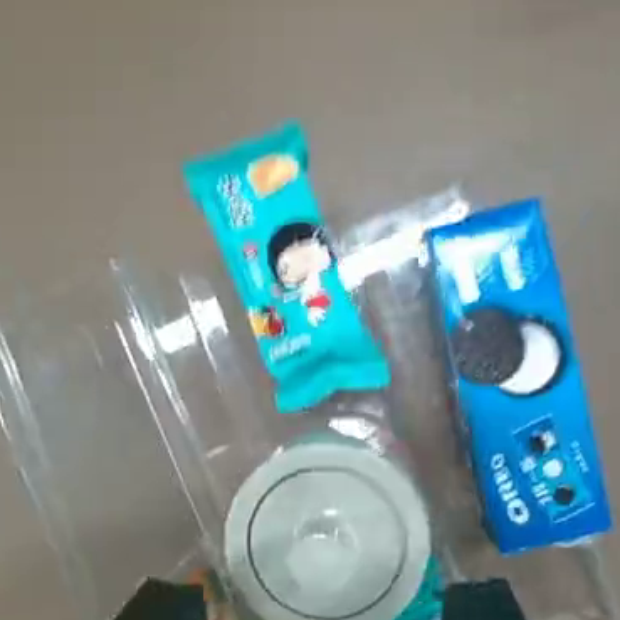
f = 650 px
If the blue Oreo box at x=516, y=365 were pushed directly away from the centre of the photo, which way would it move in the image, right or left?
[A] right
[B] left
A
If detections are sorted by top-left-origin y in descending order, which comes first, the teal snack pack at x=251, y=189 or the lid at x=328, y=520?
[A] the lid
[B] the teal snack pack
A
Cropping slivers off the image's lower edge, which object is lost sooner, the teal snack pack at x=251, y=189 or the lid at x=328, y=520?
[A] the lid
[B] the teal snack pack
A
